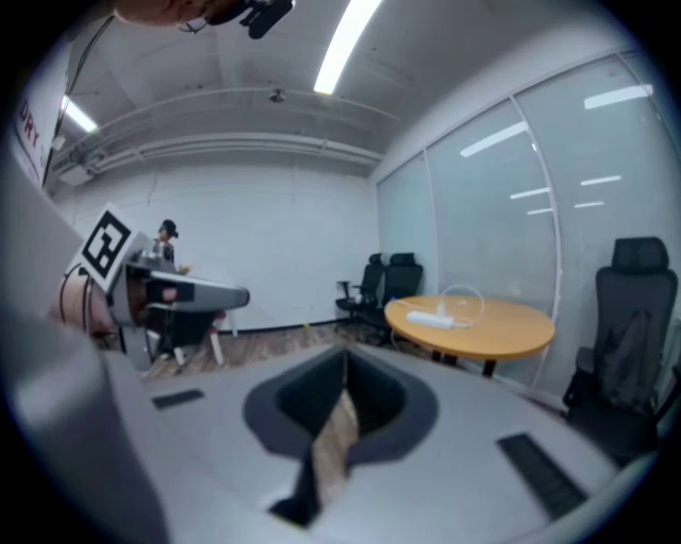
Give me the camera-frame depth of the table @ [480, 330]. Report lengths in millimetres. 536 mm, roughly.
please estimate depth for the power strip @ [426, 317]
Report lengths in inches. About 27.3 in from the camera.
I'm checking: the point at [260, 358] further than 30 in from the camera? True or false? True.
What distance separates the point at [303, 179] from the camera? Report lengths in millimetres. About 2287 mm from the camera.
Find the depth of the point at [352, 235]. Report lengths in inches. Somewhere near 100.6 in.
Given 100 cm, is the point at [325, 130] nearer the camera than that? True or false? False.
